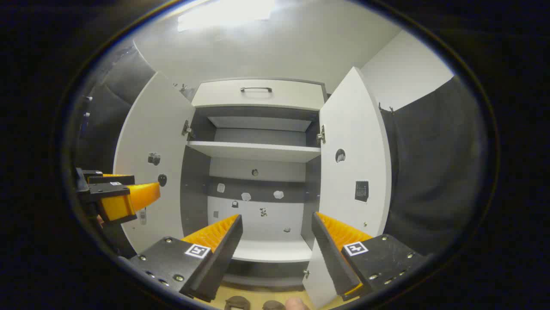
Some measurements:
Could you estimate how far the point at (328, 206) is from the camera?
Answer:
34.3 cm
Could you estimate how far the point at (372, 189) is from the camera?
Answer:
18.1 cm
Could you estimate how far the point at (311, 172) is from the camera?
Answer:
58.5 cm
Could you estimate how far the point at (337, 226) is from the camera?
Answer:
10.8 cm
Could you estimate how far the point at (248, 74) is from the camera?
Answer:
162.8 cm
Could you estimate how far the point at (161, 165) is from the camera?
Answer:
28.7 cm
